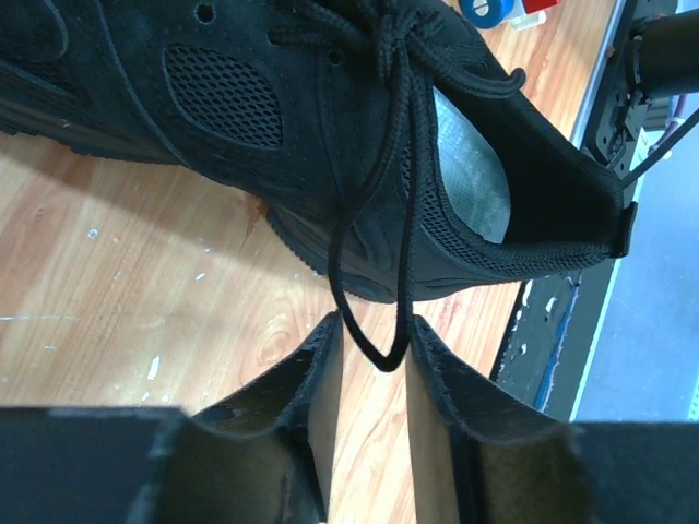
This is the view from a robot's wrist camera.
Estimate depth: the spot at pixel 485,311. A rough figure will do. 0.30 m
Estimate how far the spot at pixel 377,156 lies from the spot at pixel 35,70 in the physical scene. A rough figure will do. 0.08 m
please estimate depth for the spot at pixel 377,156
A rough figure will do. 0.12 m
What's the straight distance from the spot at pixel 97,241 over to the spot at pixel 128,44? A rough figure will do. 0.09 m
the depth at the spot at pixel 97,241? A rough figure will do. 0.17 m
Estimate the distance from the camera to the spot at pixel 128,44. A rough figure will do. 0.10 m
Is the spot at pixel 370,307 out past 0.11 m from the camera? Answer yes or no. yes
